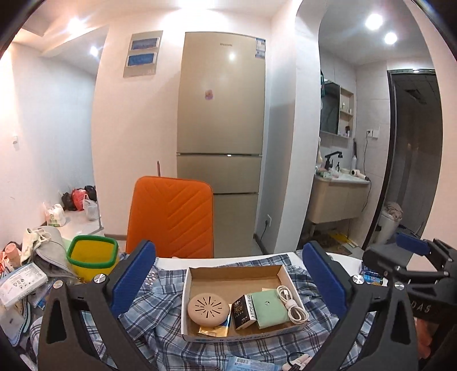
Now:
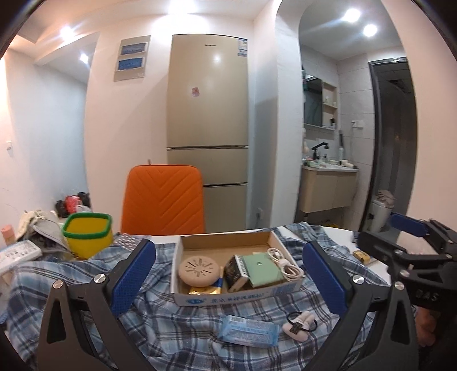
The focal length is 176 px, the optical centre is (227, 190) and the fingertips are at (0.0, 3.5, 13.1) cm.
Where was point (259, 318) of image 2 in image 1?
[262, 357]
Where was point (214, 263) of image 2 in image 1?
[222, 302]
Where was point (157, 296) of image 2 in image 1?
[166, 330]
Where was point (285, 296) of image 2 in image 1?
[288, 335]
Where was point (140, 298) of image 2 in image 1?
[151, 335]
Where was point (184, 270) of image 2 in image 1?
[193, 310]
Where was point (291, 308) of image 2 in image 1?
[292, 347]
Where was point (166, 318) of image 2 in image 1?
[177, 355]
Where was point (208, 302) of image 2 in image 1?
[215, 340]
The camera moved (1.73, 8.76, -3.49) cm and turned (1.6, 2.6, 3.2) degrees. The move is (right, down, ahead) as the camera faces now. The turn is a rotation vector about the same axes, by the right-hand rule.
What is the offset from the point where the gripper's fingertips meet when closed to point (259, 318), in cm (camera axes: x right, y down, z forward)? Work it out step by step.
Match in image 1: (262, 357)
Lens distortion: too large to triangulate
Estimated depth ≈ 22.6 cm
Right of the camera ≈ 5.1 cm
Down from the camera ≈ 20.6 cm
Offset = (right, down, depth) - fingertips = (5.1, 20.6, 22.6) - (0.0, 3.5, 13.1) = (5.1, 17.1, 9.5) cm
Would the fingertips close on that exact spot? no
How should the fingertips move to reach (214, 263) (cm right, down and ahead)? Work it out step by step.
Match in image 1: (222, 302)
Lens distortion: too large to triangulate
Estimated depth ≈ 32.3 cm
Right of the camera ≈ -2.7 cm
Down from the camera ≈ 14.4 cm
Offset = (right, down, depth) - fingertips = (-2.7, 14.4, 32.3) - (0.0, 3.5, 13.1) = (-2.7, 10.9, 19.2) cm
Would the fingertips close on that exact spot? no
